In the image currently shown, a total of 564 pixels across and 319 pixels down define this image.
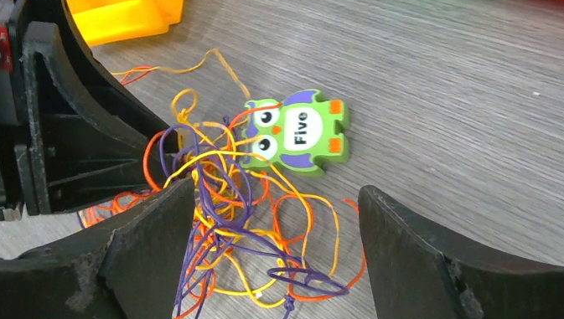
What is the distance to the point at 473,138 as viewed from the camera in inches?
8.23

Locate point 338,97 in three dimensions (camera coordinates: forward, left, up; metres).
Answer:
(0.247, -0.038, 0.042)

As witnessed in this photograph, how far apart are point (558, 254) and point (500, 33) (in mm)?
130

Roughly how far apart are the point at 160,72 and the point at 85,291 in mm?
275

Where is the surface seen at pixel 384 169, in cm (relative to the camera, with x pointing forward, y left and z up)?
(22.4, -6.3, -0.6)

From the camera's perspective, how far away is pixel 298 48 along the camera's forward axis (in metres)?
0.268

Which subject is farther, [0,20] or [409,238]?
[0,20]

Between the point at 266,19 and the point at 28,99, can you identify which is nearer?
the point at 28,99

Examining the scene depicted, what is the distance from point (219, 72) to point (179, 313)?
0.181m

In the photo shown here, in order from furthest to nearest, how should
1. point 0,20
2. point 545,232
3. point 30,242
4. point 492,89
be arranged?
point 30,242, point 492,89, point 545,232, point 0,20

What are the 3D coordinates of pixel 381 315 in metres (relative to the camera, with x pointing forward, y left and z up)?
(0.117, -0.032, -0.050)

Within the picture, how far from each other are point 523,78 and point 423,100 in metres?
0.055

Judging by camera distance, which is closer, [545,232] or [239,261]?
[545,232]

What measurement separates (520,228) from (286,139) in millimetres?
139

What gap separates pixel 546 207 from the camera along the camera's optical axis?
0.188 meters

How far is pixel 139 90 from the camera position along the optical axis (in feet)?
1.046

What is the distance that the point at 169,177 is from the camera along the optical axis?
21.8cm

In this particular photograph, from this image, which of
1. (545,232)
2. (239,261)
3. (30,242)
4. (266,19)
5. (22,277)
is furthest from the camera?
(30,242)

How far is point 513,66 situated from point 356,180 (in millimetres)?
114

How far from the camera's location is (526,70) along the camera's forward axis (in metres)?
0.207

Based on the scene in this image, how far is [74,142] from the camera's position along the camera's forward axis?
17.9 cm

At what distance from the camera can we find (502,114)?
0.206m

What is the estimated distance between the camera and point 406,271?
0.309 ft
